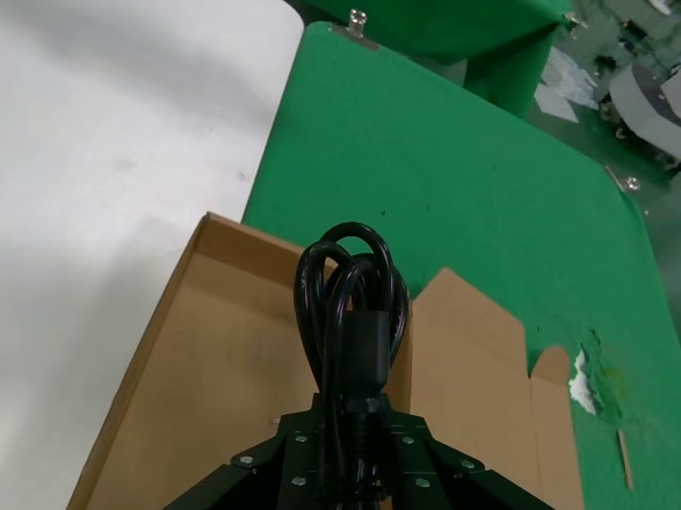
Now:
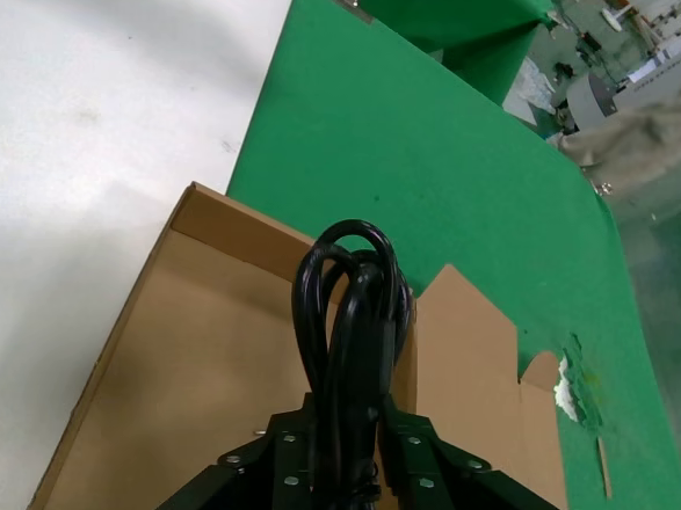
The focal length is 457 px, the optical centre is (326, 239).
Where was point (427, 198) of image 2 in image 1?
[433, 209]
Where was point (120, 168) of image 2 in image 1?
[151, 205]
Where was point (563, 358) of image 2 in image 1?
[579, 353]
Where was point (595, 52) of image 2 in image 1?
[641, 40]
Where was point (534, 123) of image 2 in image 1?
[575, 120]
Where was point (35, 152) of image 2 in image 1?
[83, 197]
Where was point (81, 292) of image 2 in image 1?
[123, 308]
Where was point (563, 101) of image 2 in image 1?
[606, 95]
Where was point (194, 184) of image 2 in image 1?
[208, 214]
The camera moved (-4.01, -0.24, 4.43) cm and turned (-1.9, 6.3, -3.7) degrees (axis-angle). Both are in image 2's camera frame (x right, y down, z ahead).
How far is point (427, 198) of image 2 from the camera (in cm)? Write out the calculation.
Match in image 1: (433, 209)
Lens distortion: small
With the camera's turn undone = (433, 209) rotated by (1.9, -6.3, 3.7) degrees = (384, 200)
Disparity in x = 384 - 427 = -43 px
Pixels from centre = 384 - 326 = 58 px
Depth = (focal length * move right - pixels from centre * move ahead) / disparity = (457 * (-4.01) - 58 * 4.43) / (-43) = (-1832.57 - 256.94) / (-43) = -2089.51 / (-43) = 48.6 cm
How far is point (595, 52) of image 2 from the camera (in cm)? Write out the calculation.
Match in image 1: (641, 40)
Lens distortion: small
With the camera's turn undone = (641, 40) rotated by (1.9, -6.3, 3.7) degrees = (587, 54)
Disparity in x = 587 - 595 = -8 px, too small to triangulate
Depth by eye ≈ 388.7 cm
